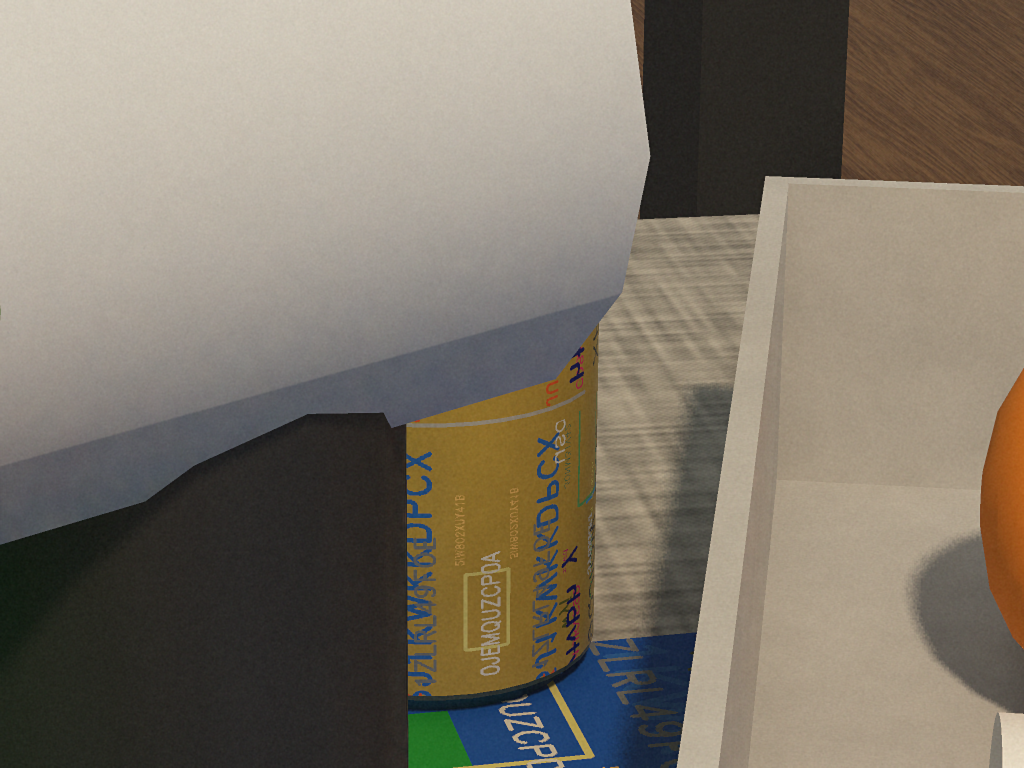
> What's the range from the camera to the spot at (211,435)? Tell me briefly.
Close to 27.2cm.
> Along the viewing direction, how far away is the spot at (134,586)? Answer in a sentence.
I'd say 28.0cm.
> Distance of the spot at (887,168) from the lens? Tell me briefly.
341.1cm, roughly.
> Checking: how far is the spot at (837,296) from my camera right now? Tell me briefly.
Roughly 65.4cm.
> Of the spot at (5,402) and the spot at (814,268), which lies nearer to the camera? Answer in a sentence.
Pretty sure it's the spot at (5,402).
> Say the depth of the spot at (322,414). Answer in a sentence.
The spot at (322,414) sits about 28.3cm away.
> The spot at (814,268) to the spot at (211,435), how far? Tell me briefly.
Best guess: 39.4cm.
